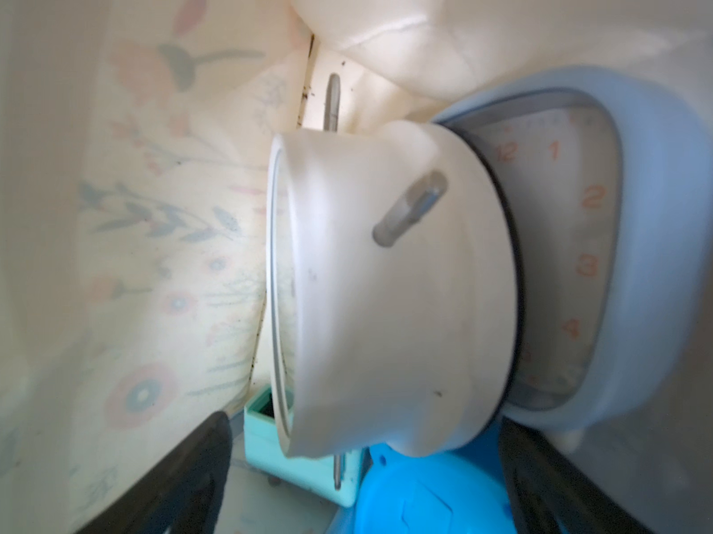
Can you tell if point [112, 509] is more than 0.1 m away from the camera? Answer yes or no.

No.

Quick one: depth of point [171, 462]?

Looks like 7 cm.

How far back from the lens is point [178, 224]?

Roughly 14 cm.

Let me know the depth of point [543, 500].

It's about 7 cm away.

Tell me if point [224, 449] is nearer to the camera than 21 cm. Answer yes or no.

Yes.

